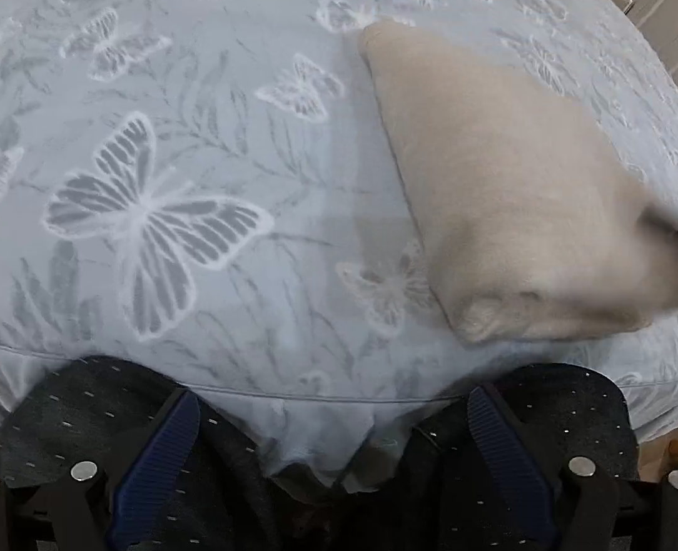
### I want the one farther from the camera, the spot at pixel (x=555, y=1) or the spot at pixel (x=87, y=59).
The spot at pixel (x=555, y=1) sits farther back.

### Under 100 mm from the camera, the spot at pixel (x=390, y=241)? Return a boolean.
False

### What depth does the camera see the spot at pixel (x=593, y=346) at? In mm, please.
269 mm from the camera.

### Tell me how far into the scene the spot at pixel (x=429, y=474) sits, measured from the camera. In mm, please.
Depth: 212 mm.

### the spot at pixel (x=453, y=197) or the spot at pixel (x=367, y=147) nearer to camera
The spot at pixel (x=453, y=197) sits closer.

